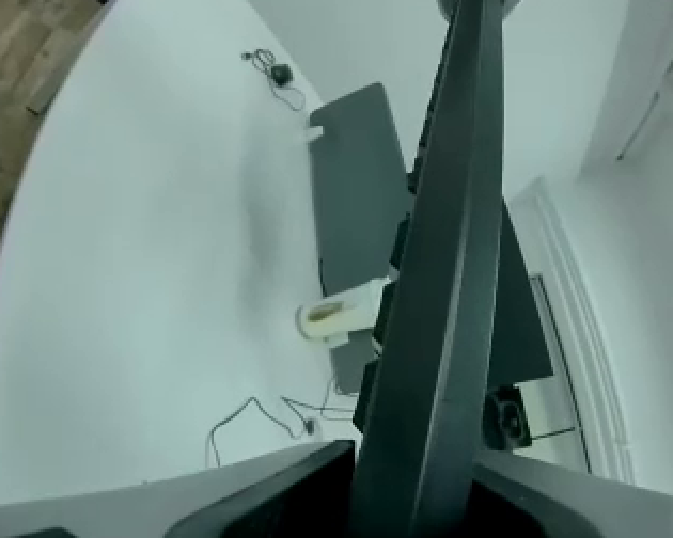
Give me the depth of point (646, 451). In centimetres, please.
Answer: about 195.9 cm
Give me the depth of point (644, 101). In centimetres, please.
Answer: about 191.9 cm
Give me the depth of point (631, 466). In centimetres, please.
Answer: about 197.0 cm
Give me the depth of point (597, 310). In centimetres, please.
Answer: about 257.8 cm
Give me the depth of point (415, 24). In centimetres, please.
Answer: about 132.9 cm
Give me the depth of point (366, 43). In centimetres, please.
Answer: about 141.8 cm
